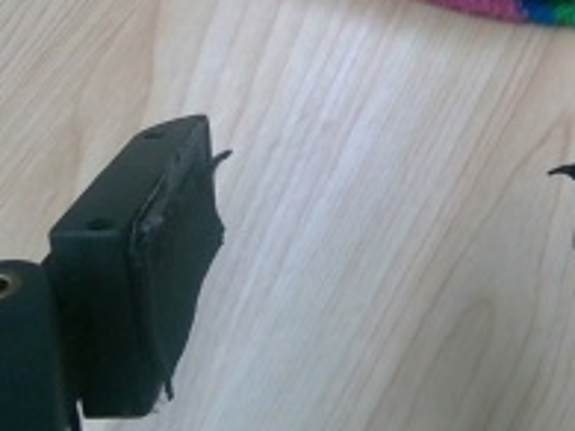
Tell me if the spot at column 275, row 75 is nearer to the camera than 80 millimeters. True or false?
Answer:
false
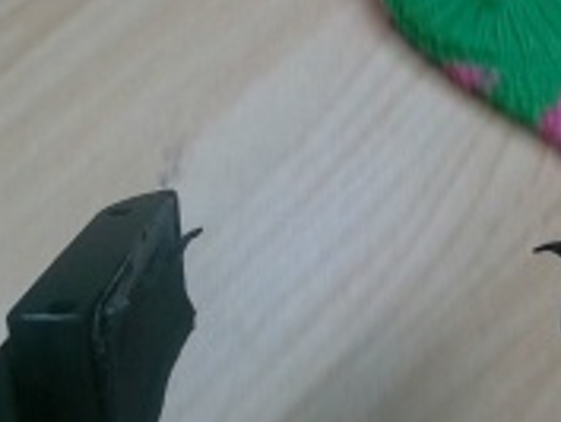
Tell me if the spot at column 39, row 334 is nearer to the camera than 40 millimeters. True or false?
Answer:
false
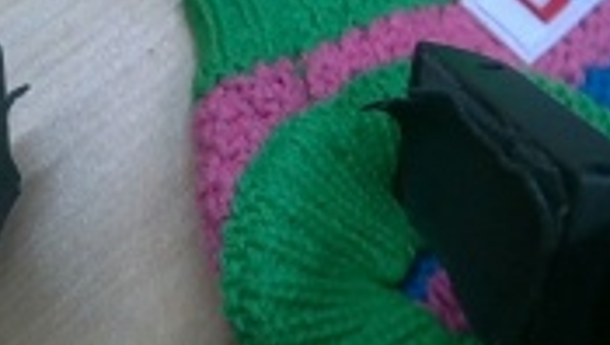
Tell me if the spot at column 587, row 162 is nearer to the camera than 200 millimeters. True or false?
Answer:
true
